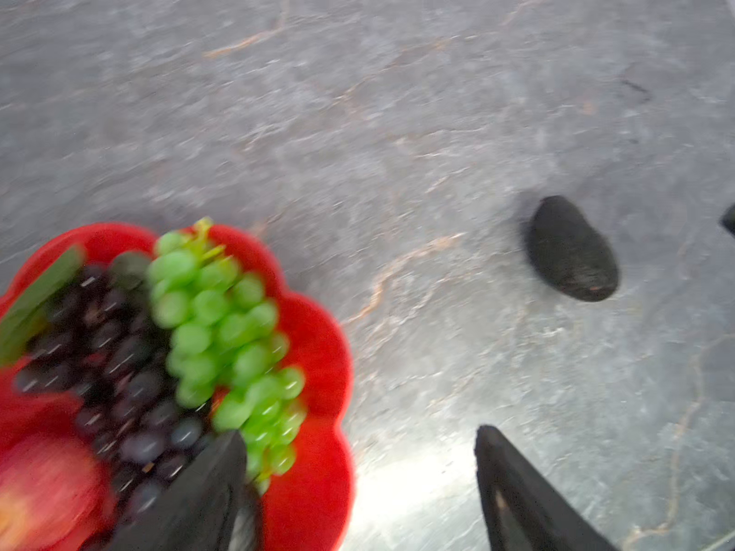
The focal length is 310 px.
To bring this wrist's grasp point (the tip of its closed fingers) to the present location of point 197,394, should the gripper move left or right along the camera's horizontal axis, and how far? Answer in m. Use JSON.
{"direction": "left", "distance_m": 0.089}

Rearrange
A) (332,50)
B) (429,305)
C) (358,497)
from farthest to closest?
(332,50), (429,305), (358,497)

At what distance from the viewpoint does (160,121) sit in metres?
0.259

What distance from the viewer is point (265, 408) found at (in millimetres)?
173

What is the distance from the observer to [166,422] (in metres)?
0.166

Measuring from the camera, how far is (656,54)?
42.1 centimetres

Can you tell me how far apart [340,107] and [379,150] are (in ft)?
0.184

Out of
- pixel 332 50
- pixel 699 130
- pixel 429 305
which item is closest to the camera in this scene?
pixel 429 305

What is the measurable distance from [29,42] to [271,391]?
35.5 centimetres

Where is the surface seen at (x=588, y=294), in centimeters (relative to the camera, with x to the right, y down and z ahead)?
(17.9, 1.4, 26.3)

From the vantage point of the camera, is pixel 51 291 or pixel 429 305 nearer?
pixel 51 291

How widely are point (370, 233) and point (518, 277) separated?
14.9 cm

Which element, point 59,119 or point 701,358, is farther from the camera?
point 701,358

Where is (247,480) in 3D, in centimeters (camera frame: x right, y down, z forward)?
(-6.8, 10.9, 17.3)

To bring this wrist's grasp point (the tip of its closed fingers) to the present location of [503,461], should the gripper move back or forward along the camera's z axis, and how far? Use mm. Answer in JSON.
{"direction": "back", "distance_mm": 18}

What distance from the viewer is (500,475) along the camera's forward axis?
76 millimetres

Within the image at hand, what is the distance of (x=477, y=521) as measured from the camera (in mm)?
250

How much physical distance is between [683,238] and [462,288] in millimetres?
276

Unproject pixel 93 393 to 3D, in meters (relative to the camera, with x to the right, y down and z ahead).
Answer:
(-0.155, 0.062, 0.165)

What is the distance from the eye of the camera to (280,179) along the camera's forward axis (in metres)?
0.272

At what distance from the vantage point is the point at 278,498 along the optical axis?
0.194 m

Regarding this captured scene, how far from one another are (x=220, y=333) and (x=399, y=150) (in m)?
0.229

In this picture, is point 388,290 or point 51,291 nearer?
point 51,291

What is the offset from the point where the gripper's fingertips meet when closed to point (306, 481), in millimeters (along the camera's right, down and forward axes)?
(-32, 69, 93)

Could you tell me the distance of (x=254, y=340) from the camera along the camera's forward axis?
18.1 cm

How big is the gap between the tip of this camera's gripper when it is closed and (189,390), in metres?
0.115

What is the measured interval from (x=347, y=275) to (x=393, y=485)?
15.9cm
